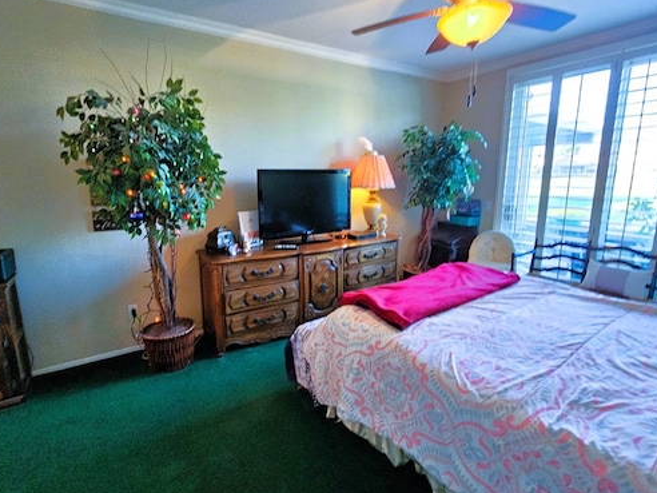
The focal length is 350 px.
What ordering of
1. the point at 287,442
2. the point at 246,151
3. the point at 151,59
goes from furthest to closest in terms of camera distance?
the point at 246,151 > the point at 151,59 > the point at 287,442

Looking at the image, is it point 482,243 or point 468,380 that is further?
point 482,243

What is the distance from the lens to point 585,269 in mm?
2979

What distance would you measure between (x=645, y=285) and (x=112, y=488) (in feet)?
11.0

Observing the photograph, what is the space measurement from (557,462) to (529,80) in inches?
135

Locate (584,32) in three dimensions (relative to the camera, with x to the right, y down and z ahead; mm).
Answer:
(2082, -1747, 2863)

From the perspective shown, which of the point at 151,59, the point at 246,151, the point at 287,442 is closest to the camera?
the point at 287,442

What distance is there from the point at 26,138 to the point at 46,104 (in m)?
0.25

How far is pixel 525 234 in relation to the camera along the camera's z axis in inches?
138

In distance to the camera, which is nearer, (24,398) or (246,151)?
(24,398)

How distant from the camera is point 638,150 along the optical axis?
274 centimetres

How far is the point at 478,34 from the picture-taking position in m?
1.66

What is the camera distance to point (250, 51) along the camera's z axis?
2.88 m

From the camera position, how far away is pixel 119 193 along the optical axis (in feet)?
6.58

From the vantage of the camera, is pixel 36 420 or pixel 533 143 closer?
pixel 36 420

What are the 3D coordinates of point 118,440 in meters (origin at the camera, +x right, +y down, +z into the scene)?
(-1.13, 1.04, 1.87)

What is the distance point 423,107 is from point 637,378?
3.41 m

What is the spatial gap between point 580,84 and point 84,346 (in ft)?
14.9

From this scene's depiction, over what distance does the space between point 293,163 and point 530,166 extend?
2.31 m

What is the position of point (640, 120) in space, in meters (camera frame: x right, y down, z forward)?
(2.40, -0.97, 2.72)

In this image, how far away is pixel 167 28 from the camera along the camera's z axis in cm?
253

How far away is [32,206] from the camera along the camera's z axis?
2264 millimetres

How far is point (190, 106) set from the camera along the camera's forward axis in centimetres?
214
